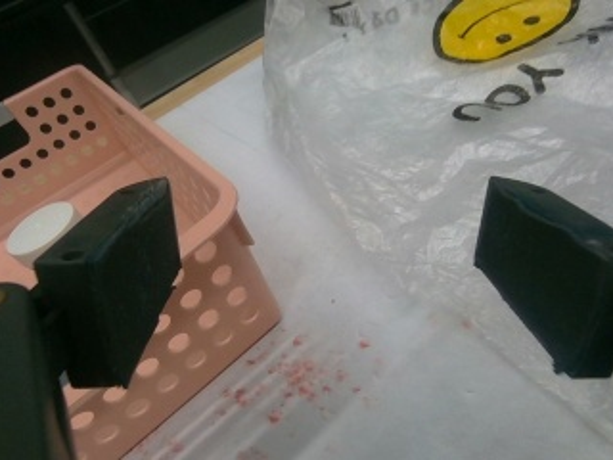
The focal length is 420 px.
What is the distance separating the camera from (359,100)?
0.331 metres

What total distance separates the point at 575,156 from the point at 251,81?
0.299 m

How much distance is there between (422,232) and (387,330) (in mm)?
61

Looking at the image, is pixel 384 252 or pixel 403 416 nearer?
pixel 403 416

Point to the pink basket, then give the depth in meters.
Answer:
[221,206], 0.148 meters

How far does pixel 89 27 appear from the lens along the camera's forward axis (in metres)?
1.415

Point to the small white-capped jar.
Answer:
(43,230)

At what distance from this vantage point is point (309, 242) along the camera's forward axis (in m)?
0.243

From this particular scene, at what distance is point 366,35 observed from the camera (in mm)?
374

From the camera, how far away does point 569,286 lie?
7.7 cm

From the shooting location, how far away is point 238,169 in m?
0.316

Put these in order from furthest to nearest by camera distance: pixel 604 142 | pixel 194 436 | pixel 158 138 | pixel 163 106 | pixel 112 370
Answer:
pixel 163 106
pixel 604 142
pixel 158 138
pixel 194 436
pixel 112 370

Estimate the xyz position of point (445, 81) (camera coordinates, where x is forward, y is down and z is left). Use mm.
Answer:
(315, -113, -105)

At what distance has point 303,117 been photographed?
1.119 ft

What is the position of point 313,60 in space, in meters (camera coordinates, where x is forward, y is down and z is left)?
(0.376, -0.153, -0.006)

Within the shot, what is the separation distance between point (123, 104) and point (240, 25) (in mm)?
1704

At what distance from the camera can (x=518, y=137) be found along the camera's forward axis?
0.252 m

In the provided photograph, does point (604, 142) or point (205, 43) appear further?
point (205, 43)

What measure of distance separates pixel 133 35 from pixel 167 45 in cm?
13.3
